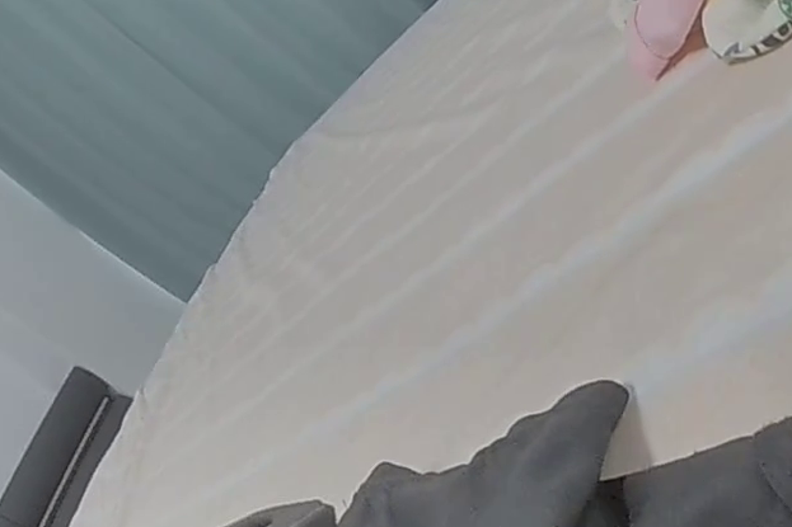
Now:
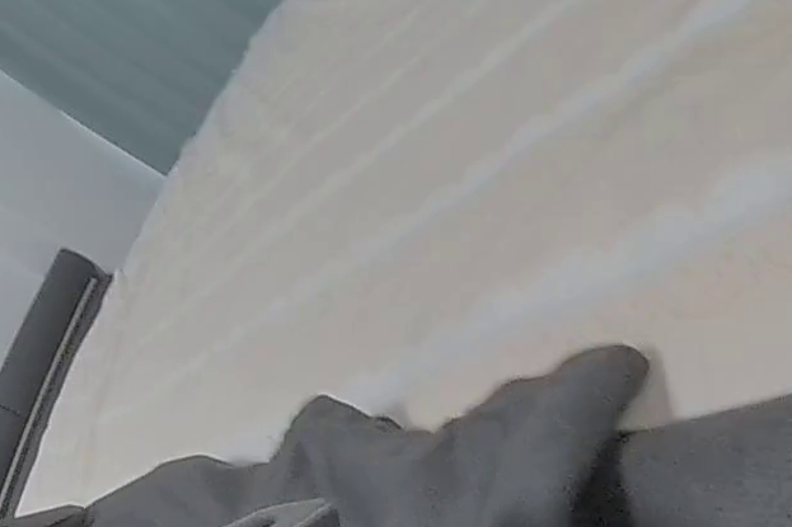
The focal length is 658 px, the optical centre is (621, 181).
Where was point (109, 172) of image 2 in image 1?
[129, 294]
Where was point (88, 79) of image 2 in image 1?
[109, 202]
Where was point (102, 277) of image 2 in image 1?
[118, 398]
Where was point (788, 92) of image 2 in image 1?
[746, 248]
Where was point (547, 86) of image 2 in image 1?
[553, 239]
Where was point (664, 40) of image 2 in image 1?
[649, 201]
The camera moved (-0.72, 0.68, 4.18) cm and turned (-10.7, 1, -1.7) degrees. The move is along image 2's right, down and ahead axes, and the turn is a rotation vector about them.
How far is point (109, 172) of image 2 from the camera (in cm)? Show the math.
Match in image 1: (129, 294)
Lens distortion: too large to triangulate
Estimated depth ~ 206.7 cm
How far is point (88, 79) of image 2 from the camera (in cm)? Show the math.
Match in image 1: (109, 202)
Lens distortion: too large to triangulate
Estimated depth ~ 187.4 cm
